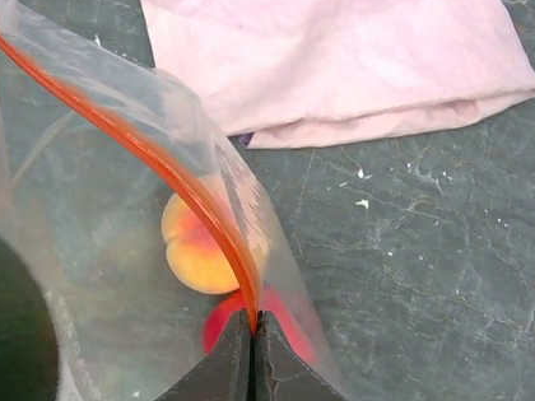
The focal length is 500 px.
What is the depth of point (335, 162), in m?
0.41
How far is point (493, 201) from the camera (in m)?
0.42
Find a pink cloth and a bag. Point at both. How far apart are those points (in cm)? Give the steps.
Pink cloth: pixel (306, 50), depth ~ 39.2 cm
Bag: pixel (136, 215), depth ~ 38.2 cm
Offset across the image ~ 18.6 cm
Depth offset = 39.2 - 38.2 = 1.0 cm
Distance = sqrt(offset across the image**2 + depth offset**2) = sqrt(18.6**2 + 1.0**2) = 18.6 cm
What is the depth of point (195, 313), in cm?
38.2
